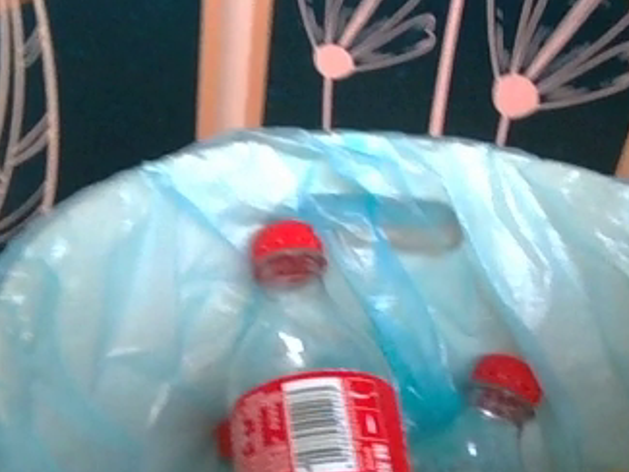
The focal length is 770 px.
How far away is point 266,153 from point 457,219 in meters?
0.086

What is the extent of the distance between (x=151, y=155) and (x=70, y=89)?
6.9cm

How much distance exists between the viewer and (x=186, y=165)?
29.9 cm

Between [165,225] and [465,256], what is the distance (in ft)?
0.426

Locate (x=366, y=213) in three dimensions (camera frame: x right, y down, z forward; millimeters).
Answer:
(22, -10, 338)

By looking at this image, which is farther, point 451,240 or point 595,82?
point 595,82

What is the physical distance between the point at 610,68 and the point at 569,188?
0.313 m

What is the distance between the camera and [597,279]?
32.4 centimetres

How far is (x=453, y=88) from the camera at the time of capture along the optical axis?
1.812 ft

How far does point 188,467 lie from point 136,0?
0.879 ft

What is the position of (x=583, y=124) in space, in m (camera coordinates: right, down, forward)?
(0.201, -0.084, 0.615)

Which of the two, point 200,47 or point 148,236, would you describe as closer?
point 148,236

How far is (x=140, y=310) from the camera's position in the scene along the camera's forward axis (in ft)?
0.948

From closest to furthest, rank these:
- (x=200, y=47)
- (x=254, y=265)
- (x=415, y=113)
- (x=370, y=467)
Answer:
(x=370, y=467) < (x=254, y=265) < (x=200, y=47) < (x=415, y=113)

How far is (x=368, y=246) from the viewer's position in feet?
1.116

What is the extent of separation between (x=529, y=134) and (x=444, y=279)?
29.2 cm

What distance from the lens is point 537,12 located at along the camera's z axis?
54.8 cm

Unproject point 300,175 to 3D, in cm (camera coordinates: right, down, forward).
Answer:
(-0.6, -2.6, 32.9)

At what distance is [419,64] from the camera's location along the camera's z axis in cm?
53.2

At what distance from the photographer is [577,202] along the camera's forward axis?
323mm

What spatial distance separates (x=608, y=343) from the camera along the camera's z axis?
1.096ft

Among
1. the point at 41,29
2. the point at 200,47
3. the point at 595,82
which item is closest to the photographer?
the point at 41,29

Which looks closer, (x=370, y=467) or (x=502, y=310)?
(x=370, y=467)
